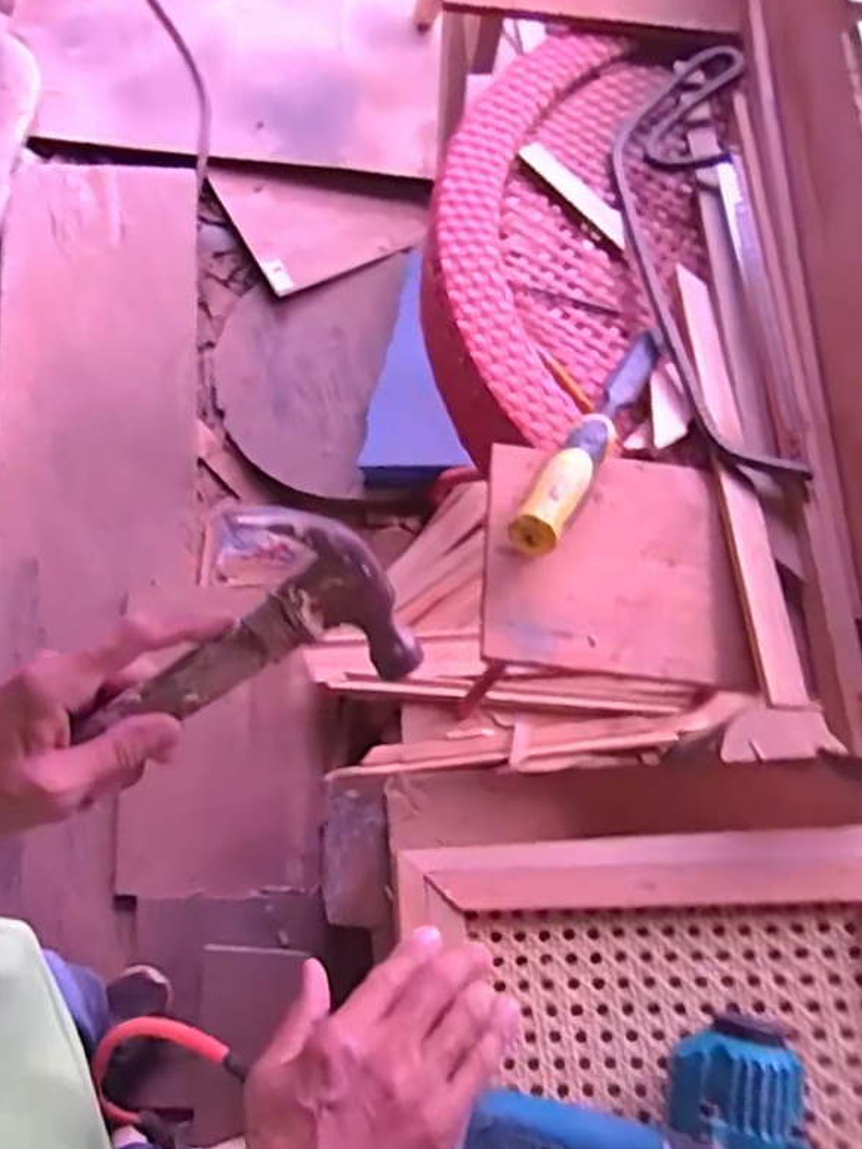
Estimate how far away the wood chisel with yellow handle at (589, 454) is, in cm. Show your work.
Opposite edges: (653, 334), (522, 554)
Actual span ≈ 16.9 cm
Span in pixels = √((653 − 522)² + (554 − 334)²) = 256 px
Focal length ≈ 870 px
Distance from the camera = focal length × actual span ÷ span in pixels = 870 × 16.9 ÷ 256 = 57.4 cm
